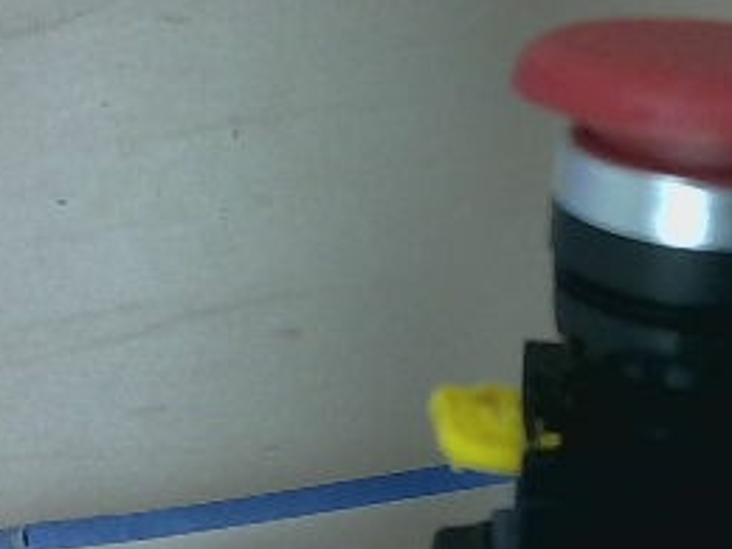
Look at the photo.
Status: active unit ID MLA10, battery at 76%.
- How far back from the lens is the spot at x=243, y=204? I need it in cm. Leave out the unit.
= 43.5
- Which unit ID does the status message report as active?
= MLA10
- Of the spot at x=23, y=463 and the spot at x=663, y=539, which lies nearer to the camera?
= spot at x=663, y=539
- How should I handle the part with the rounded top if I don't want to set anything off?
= Avoid pressing its red top
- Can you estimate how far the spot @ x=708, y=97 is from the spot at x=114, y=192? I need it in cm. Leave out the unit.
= 33.1
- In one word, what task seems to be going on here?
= Unclear
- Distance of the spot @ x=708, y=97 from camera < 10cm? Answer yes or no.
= No.
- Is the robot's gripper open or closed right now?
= Can't tell; no gripper fingers clearly visible
